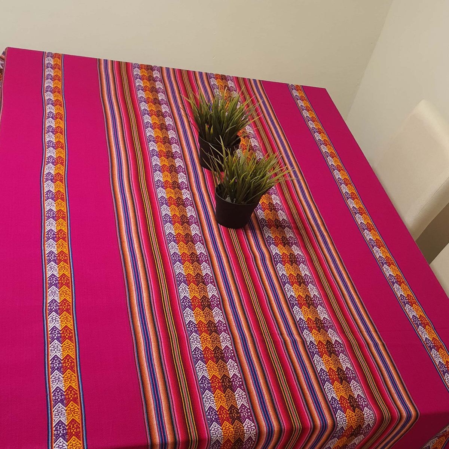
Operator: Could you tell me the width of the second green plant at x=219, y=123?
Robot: 0.18 meters
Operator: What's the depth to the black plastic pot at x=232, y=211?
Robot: 1.52 meters
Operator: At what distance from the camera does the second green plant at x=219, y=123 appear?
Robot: 1.67 meters
